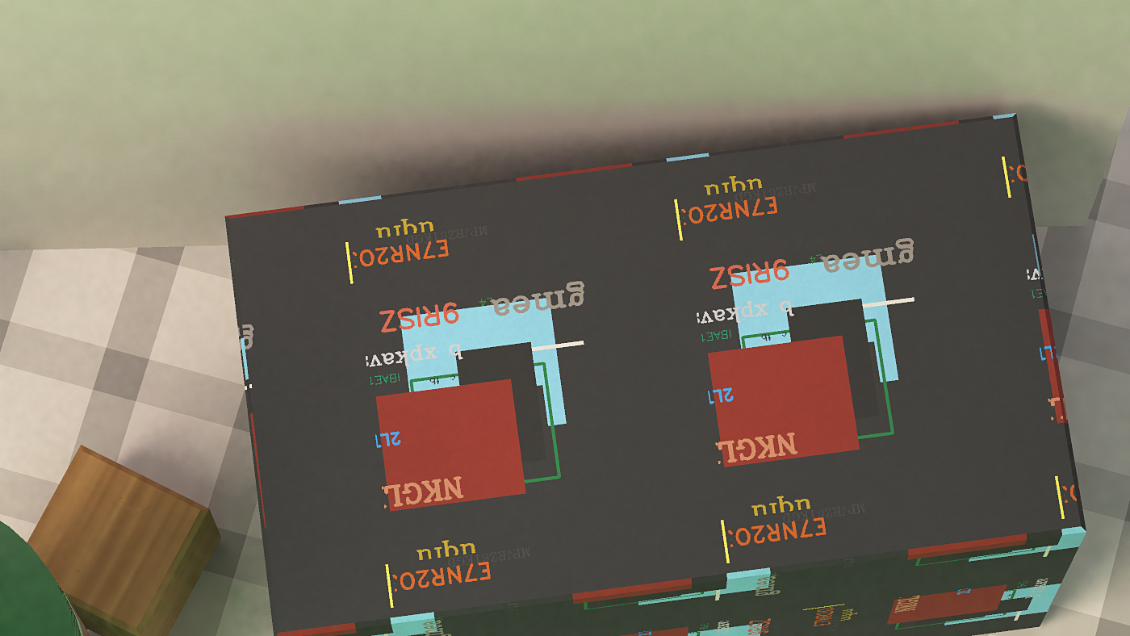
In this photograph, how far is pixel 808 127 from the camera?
0.71m

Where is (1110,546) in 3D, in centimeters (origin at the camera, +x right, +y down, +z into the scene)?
(9.4, 3.9, 75.2)

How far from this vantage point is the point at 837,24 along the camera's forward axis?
0.66 m

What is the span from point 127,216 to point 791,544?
14.5 cm

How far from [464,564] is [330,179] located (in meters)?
0.09

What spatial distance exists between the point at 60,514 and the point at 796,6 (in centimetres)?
16.4

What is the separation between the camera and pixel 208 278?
2.513ft

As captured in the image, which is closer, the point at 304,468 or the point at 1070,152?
the point at 304,468

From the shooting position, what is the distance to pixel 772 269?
68.4 centimetres

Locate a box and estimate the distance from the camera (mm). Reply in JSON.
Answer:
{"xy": [665, 398], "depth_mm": 678}

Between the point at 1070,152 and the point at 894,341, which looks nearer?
the point at 894,341

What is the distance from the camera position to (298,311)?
68.3cm

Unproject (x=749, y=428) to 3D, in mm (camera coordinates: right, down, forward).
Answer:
(29, 17, 677)

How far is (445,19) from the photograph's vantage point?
652 mm

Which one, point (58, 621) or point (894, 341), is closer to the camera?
point (58, 621)

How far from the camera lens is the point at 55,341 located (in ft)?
2.50

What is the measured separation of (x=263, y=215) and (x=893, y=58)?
0.10 metres

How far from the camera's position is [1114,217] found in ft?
2.52
